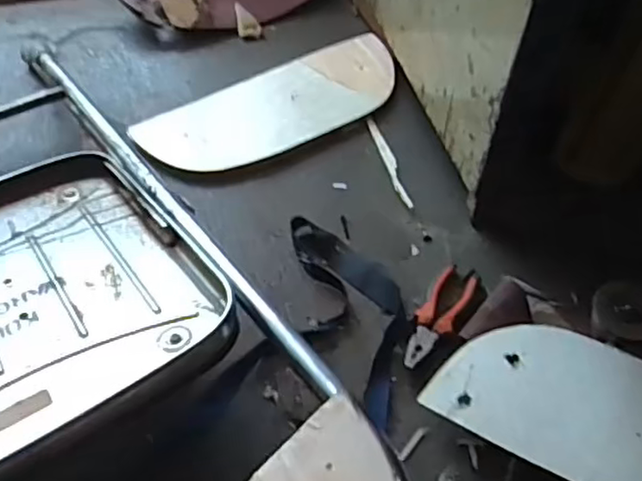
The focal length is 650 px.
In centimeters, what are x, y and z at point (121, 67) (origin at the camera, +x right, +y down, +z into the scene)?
(-31.7, -27.4, 102.4)

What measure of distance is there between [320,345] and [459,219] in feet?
0.900

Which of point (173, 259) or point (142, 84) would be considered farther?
point (142, 84)

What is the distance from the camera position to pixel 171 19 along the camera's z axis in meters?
1.066

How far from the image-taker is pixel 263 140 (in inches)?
36.63

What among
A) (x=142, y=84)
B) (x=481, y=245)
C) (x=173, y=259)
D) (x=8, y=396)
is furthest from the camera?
(x=142, y=84)

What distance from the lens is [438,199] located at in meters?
0.900

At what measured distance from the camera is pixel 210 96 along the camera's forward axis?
0.986 meters

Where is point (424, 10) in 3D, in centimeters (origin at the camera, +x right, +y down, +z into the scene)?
(13.8, -30.6, 85.9)

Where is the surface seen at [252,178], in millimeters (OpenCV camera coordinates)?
(-96, -88, 904)

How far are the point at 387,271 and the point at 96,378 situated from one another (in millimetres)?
398

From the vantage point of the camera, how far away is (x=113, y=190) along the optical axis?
719mm

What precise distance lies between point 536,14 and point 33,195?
572 mm

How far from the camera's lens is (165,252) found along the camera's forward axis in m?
0.628

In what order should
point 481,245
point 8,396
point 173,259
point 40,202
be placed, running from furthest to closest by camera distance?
1. point 481,245
2. point 40,202
3. point 173,259
4. point 8,396

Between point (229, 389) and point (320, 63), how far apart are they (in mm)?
560

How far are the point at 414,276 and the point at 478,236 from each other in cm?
11.3

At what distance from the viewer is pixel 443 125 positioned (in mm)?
884

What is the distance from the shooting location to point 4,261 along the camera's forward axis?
2.098ft

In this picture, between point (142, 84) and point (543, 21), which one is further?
point (142, 84)

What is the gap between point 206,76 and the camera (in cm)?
102.3

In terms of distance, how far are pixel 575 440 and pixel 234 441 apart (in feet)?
1.162
